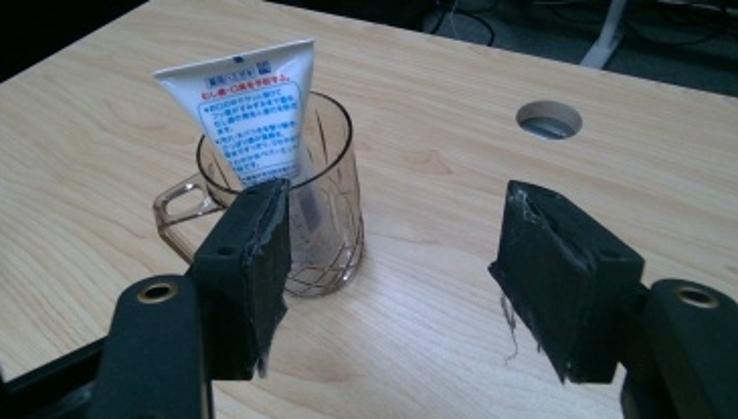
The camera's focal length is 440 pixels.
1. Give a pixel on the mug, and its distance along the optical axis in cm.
x=322, y=215, 21.4 centimeters
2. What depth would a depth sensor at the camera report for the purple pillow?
I can't spot any purple pillow.
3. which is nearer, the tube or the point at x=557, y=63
The tube
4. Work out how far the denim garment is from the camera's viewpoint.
I can't tell, because I don't see any denim garment.
